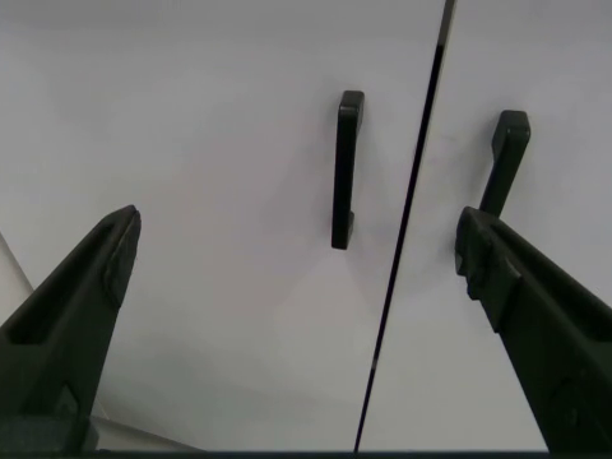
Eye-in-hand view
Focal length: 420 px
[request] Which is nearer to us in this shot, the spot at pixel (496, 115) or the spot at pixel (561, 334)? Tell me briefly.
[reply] The spot at pixel (561, 334).
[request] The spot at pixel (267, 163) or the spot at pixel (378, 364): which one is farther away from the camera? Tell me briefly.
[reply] Looks like the spot at pixel (378, 364).
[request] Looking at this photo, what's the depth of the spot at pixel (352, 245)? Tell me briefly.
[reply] About 12.0 inches.
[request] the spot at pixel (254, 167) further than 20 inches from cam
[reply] no
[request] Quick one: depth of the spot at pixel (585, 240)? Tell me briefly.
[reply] Close to 10.5 inches.
